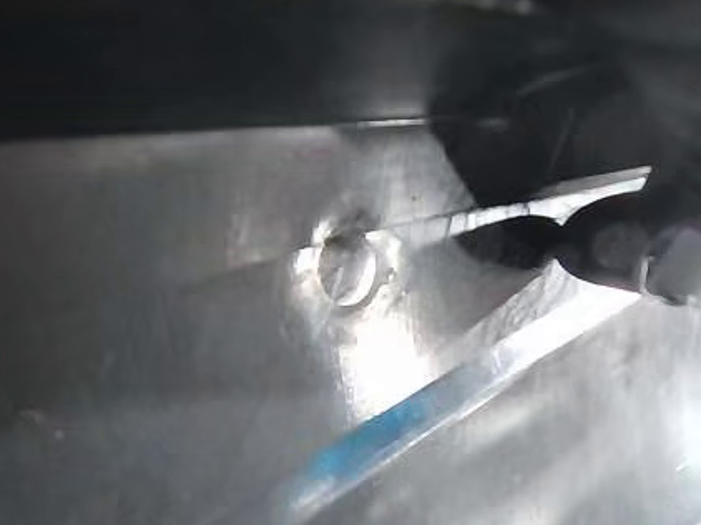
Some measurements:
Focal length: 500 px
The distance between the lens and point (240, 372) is 0.105 m.
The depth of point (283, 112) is 0.100 m.
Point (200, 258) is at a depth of 0.099 m.
